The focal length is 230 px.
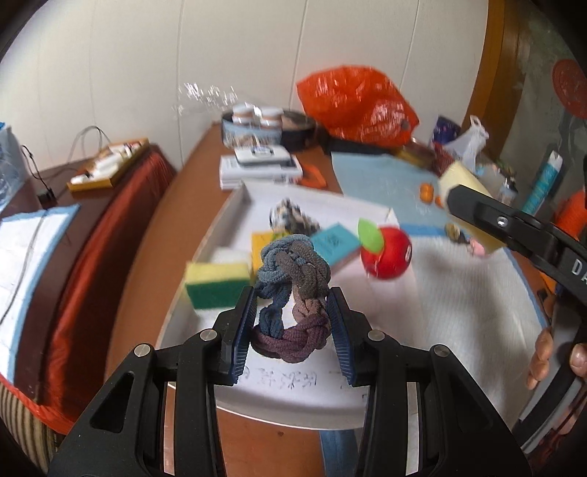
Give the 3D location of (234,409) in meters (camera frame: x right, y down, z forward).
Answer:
(-0.045, 0.136, 0.140)

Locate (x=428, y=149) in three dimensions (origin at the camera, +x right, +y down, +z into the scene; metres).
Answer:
(0.455, -0.296, 0.603)

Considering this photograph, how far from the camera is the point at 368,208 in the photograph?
349 millimetres

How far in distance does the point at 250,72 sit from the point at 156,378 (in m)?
0.785

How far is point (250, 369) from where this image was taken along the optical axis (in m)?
0.189

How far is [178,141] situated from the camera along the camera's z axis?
707 mm

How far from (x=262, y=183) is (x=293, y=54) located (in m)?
0.539

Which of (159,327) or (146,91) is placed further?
(146,91)

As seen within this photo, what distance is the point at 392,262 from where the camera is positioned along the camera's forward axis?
250 mm

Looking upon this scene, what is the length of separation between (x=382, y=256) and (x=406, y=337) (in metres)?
0.103

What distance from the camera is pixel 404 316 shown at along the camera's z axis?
24.0 cm

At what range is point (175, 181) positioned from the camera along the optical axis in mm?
391

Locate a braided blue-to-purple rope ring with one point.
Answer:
[291, 293]

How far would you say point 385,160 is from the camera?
1.791 ft

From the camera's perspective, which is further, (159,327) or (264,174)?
(264,174)

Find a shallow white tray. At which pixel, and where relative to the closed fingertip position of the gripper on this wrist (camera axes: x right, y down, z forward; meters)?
[234,205], offset (-0.084, -0.086, 0.199)

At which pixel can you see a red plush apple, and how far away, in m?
[386, 257], 0.253 m

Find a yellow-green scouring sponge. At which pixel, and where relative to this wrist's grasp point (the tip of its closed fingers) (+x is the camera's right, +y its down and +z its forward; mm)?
(217, 284), offset (-64, 4, 56)

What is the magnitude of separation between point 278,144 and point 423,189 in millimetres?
372

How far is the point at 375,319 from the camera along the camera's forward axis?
0.244 m
